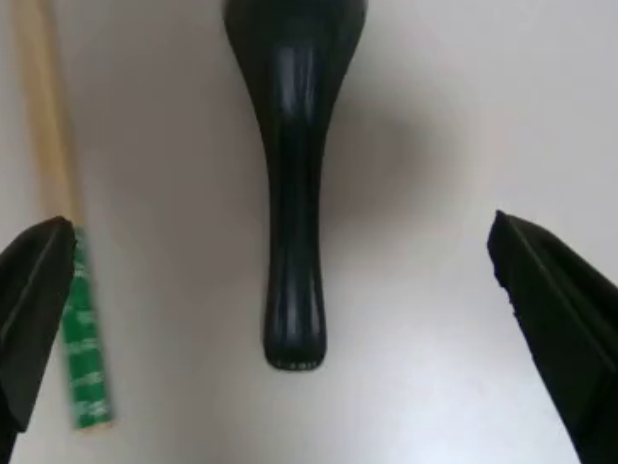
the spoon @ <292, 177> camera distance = 0.188m.
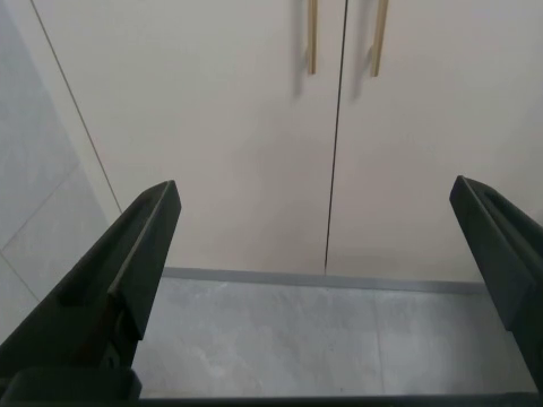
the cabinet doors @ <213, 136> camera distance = 0.614m.
